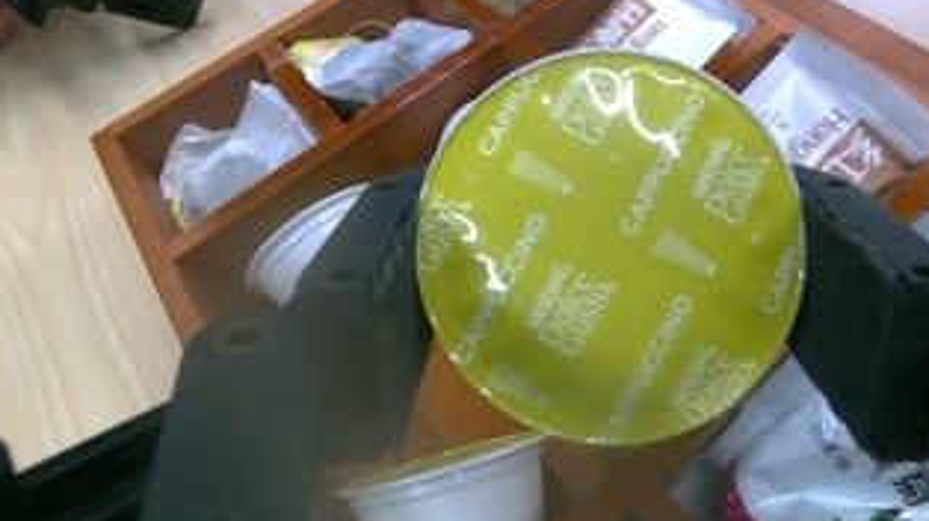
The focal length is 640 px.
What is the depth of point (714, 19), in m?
0.213
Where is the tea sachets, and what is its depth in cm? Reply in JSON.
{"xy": [368, 54], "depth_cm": 21.5}
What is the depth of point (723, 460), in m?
0.148
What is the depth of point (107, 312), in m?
0.236
